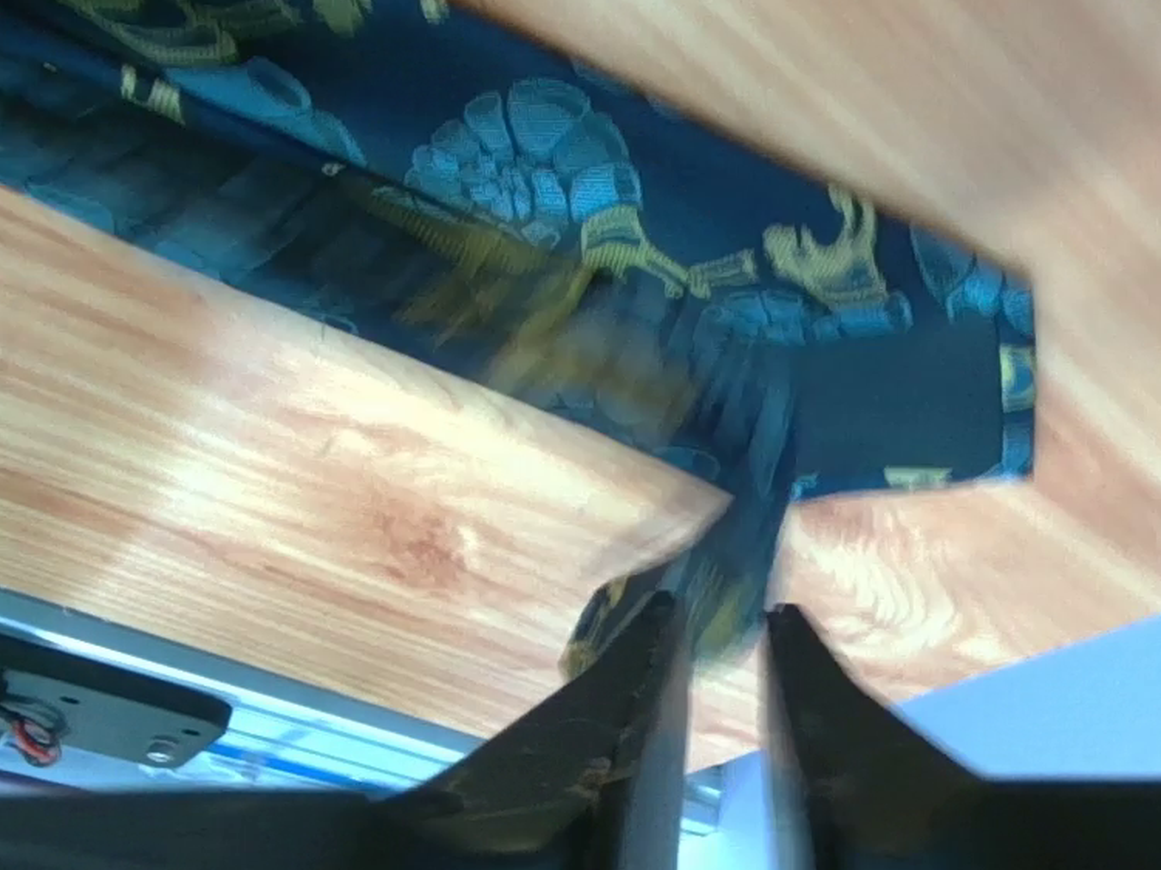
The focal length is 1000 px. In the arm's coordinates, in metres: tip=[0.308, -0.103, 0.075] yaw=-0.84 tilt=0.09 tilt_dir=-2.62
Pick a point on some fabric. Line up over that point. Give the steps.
Fabric: at (231, 95)
Where the gripper would land: (726, 325)
Offset right in the image ≈ -0.073 m
Offset up in the image ≈ 0.046 m
Image right, in the arm's axes = (cos(yaw), sin(yaw)) = (cos(-0.84), sin(-0.84)) = (0.667, -0.745)
Image up, in the arm's axes = (-sin(yaw), cos(yaw)) = (0.745, 0.667)
Move = offset right × image right + offset up × image up = -0.073 × (0.667, -0.745) + 0.046 × (0.745, 0.667) = (-0.014, 0.085) m
Target = tip + move = (0.308, -0.103) + (-0.014, 0.085) = (0.294, -0.018) m
Length of the move = √((-0.014)² + 0.085²) = 0.086 m
Lined up to begin with (within 0.02 m)? 0.086 ≥ 0.02, so no
